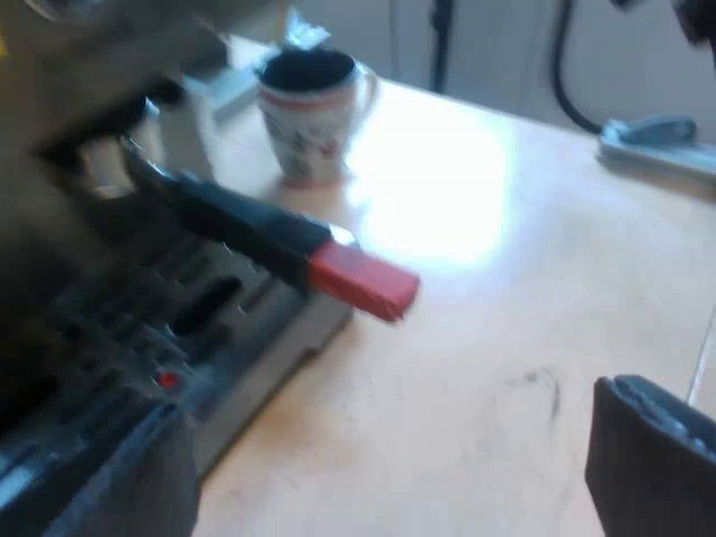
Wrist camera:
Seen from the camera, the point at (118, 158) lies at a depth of 0.339 m.
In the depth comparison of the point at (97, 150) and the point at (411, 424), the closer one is the point at (97, 150).
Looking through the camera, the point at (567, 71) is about 1.356 m away.
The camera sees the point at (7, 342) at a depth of 0.372 m.
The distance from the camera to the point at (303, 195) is 0.579 m.
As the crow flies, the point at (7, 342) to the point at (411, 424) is 0.231 m.
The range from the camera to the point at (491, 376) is 0.438 m.
